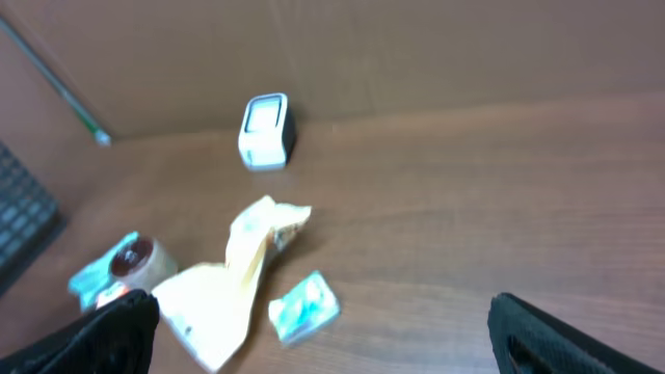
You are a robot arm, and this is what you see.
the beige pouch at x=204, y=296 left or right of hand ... left
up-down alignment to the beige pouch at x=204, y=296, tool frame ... down 9.1 inches
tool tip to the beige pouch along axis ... 10.0 inches
